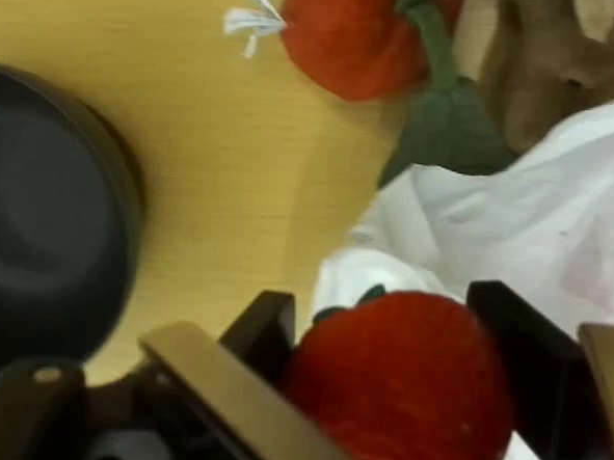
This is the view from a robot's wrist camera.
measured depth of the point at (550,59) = 321 millimetres.
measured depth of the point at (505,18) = 355 millimetres.
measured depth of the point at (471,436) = 130 millimetres.
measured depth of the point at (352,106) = 383 millimetres.
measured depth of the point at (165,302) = 442 millimetres.
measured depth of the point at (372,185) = 396 millimetres.
